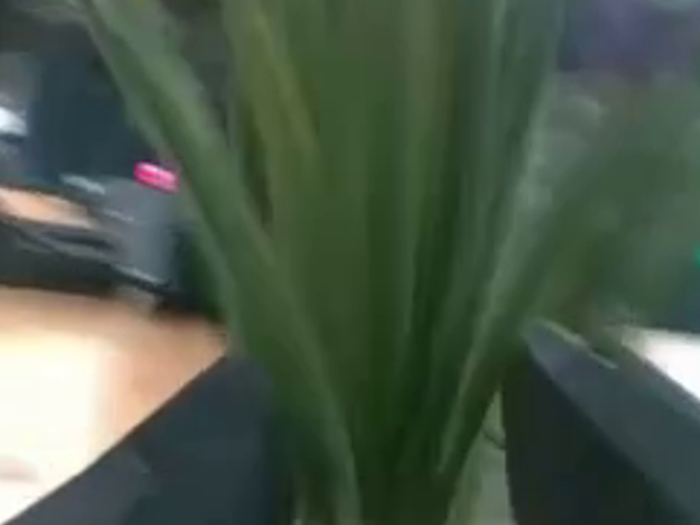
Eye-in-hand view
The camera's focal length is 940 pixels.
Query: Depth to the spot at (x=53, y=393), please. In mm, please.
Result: Depth: 464 mm.
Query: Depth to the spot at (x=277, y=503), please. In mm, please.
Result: Depth: 83 mm.
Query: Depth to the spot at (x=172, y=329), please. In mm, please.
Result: Depth: 570 mm.
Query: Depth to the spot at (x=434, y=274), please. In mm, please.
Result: Depth: 103 mm.
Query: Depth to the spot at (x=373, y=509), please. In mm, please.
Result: Depth: 107 mm.
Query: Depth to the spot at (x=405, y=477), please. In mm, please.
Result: Depth: 107 mm.
